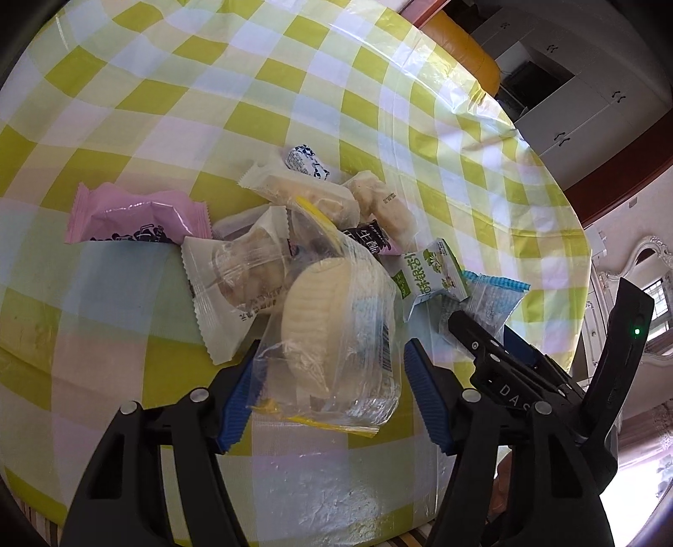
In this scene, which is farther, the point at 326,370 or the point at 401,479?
the point at 401,479

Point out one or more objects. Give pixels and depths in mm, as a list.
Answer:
- round pale cake (332, 333): 97 mm

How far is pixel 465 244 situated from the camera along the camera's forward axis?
0.303 metres

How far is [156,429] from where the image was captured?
0.058 meters

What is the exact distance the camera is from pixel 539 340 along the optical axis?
330 millimetres

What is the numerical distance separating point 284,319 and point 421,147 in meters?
0.347

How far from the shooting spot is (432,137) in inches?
13.53

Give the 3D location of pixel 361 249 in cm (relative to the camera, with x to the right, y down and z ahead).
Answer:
(1.1, -1.5, 12.5)

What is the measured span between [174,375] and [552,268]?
1.694 ft

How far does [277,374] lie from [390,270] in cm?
13.2

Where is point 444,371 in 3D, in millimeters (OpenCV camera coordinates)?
(42, 36, 92)

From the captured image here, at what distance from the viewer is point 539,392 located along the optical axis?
0.322ft

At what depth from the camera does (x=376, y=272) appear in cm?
12.0

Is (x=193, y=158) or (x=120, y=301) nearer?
(x=120, y=301)

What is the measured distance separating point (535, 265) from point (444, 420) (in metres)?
0.424

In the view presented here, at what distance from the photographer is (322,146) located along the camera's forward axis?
0.748 feet

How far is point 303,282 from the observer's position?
105 mm

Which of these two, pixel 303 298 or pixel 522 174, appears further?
pixel 522 174
